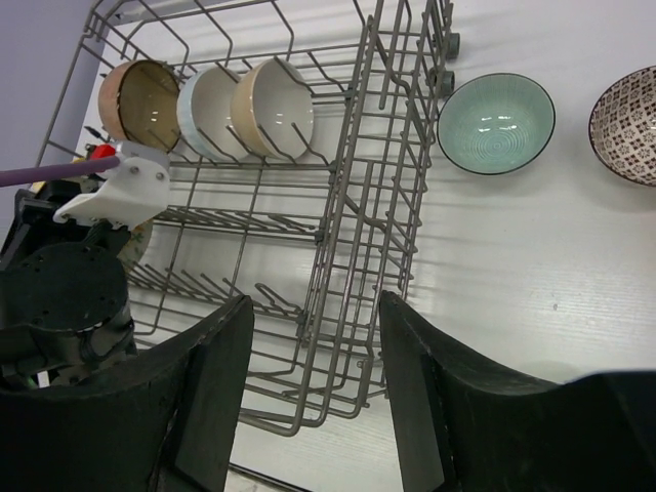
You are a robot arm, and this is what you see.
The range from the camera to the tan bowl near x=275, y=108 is 486 mm.
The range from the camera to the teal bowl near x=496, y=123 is 437 mm.
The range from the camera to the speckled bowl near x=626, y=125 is 395 mm.
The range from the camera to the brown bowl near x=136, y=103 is 561 mm.
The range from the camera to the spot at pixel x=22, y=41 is 692 mm.
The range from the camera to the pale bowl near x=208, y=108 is 499 mm.
